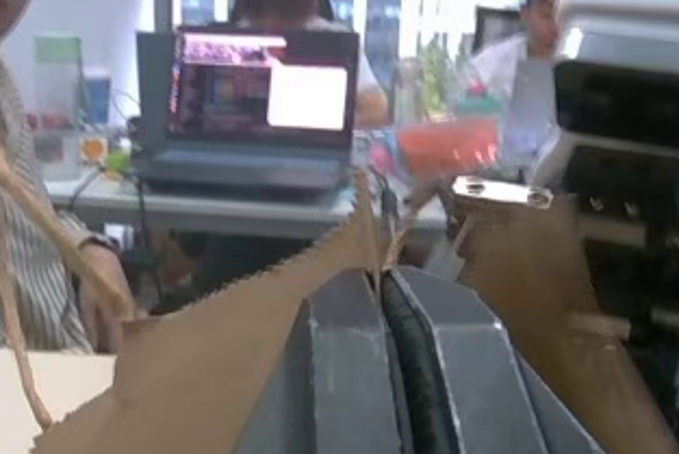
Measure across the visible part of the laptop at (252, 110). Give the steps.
Real size ≈ 29.5 cm
Edges: (168, 107), (352, 114)
Size in the image = sqrt((352 - 168)^2 + (114 - 107)^2) = 184 px
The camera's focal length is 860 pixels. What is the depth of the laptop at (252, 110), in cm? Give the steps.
Depth = focal length * real size / size in the image = 860 * 29.5 / 184 = 137.9 cm
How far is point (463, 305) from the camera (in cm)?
8.3
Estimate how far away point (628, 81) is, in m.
0.216
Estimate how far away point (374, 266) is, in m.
0.099
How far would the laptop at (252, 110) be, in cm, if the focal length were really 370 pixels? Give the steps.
Depth = focal length * real size / size in the image = 370 * 29.5 / 184 = 59.3 cm
